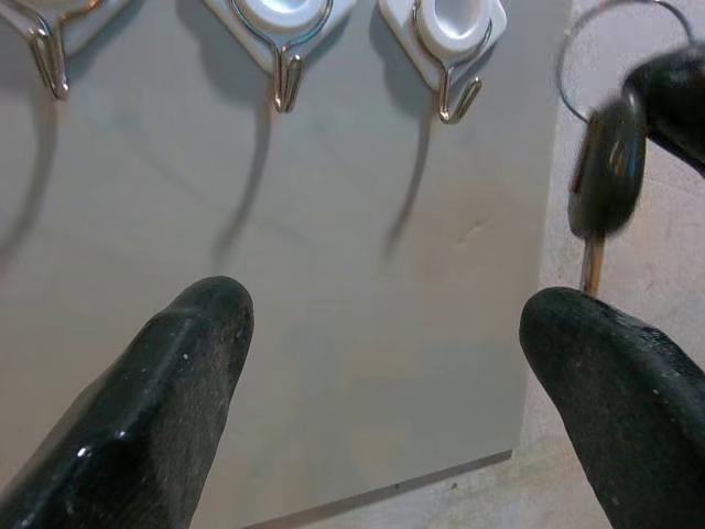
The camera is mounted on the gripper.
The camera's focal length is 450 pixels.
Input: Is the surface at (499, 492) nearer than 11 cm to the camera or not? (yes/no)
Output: No.
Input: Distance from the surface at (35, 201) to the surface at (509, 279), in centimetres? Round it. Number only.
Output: 18
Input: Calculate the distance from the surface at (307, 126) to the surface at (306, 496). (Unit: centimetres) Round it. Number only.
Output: 15
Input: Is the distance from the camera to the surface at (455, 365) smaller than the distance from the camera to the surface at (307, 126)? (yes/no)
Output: No.
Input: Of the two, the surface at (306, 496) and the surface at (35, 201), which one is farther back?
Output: surface at (306, 496)
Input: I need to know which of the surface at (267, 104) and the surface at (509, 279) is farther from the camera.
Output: surface at (509, 279)
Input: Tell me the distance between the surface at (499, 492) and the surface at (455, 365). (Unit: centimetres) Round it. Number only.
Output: 9
